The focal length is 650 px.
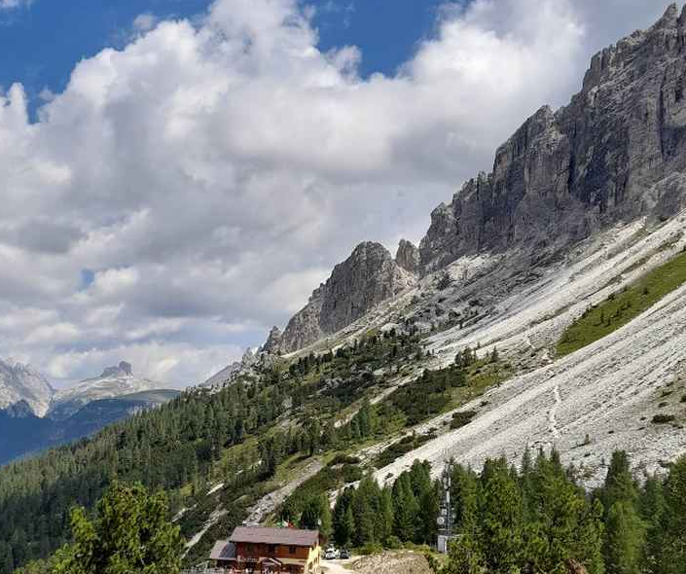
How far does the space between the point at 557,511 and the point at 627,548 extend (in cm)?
2412

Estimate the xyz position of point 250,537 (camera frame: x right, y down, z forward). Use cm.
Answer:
(-886, 2404, 6195)

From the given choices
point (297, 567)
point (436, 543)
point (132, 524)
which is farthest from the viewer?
point (436, 543)

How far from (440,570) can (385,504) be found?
56.4 meters

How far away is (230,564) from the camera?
63041 millimetres

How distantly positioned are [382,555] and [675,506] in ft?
146

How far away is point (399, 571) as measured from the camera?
61119mm

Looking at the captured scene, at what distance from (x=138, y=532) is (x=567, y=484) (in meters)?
17.5

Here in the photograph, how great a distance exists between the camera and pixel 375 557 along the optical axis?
65.2 m

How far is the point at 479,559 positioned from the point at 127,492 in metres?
14.5

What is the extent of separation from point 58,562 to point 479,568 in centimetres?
1649

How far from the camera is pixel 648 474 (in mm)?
70610

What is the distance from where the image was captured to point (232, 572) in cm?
5830

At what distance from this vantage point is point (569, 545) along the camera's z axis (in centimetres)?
2210

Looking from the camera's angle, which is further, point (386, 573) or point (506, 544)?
point (386, 573)

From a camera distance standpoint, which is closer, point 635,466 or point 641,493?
point 641,493

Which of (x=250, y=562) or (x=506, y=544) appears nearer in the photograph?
(x=506, y=544)

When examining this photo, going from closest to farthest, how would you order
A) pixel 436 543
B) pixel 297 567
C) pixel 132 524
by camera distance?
1. pixel 132 524
2. pixel 297 567
3. pixel 436 543

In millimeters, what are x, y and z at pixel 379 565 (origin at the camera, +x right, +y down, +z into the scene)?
(3585, 27120, 62851)

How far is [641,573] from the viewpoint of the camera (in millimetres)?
28014

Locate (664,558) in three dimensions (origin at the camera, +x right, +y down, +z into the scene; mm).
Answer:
(12879, 10931, 26065)

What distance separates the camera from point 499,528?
22579 millimetres

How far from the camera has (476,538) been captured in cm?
2326
